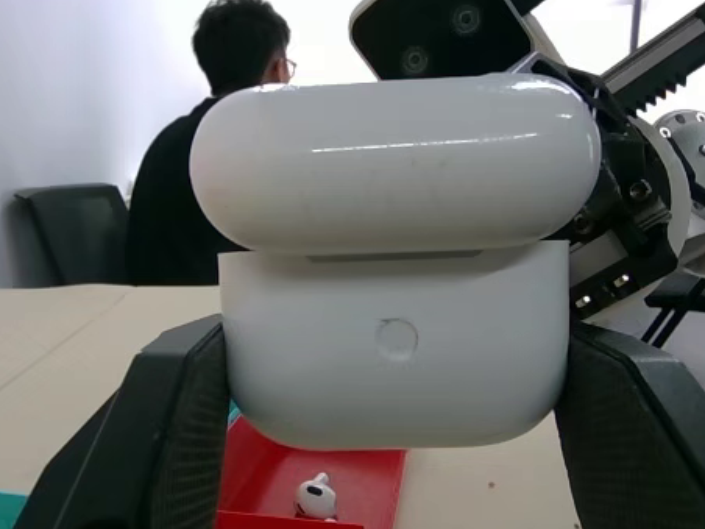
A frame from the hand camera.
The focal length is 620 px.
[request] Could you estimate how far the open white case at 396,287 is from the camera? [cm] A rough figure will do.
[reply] 9 cm
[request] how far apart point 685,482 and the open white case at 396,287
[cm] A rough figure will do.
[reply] 4 cm
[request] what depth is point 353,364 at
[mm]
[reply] 85 mm
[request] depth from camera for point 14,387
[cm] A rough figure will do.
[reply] 47 cm
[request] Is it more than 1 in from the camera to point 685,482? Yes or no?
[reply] yes
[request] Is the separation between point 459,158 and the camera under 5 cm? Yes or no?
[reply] no
